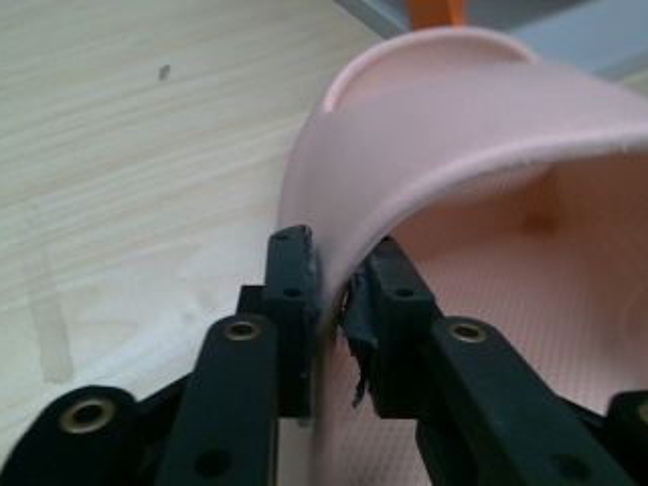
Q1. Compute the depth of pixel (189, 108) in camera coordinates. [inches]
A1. 8.6in, roughly.

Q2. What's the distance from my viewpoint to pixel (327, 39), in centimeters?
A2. I'd estimate 25.8cm.

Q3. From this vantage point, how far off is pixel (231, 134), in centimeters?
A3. It's about 20.6cm away.

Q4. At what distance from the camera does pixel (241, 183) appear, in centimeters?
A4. The camera is 18.7cm from pixel (241, 183).

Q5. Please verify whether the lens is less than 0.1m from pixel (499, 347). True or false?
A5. true

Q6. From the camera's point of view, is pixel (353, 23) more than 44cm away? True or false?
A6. false

